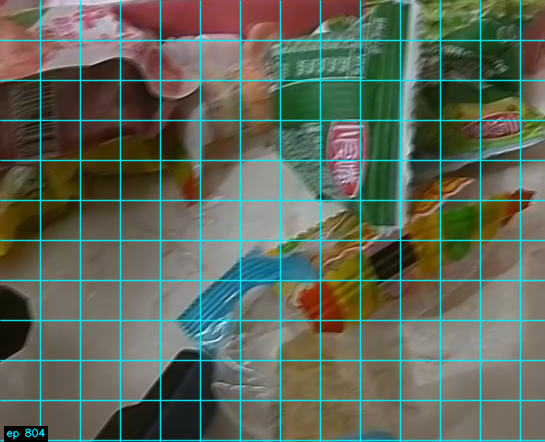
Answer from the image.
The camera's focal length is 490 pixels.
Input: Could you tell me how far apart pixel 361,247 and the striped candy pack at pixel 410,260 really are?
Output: approximately 10 mm
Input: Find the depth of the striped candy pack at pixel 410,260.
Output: approximately 90 mm
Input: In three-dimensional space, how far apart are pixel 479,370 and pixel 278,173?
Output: approximately 83 mm
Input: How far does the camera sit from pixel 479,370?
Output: approximately 108 mm
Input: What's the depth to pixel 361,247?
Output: approximately 91 mm
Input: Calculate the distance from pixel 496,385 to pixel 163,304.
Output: approximately 93 mm
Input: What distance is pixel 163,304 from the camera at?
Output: approximately 138 mm
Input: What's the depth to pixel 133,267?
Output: approximately 147 mm
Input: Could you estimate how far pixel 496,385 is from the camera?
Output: approximately 105 mm
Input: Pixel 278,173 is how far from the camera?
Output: approximately 152 mm
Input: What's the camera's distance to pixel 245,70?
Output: approximately 149 mm
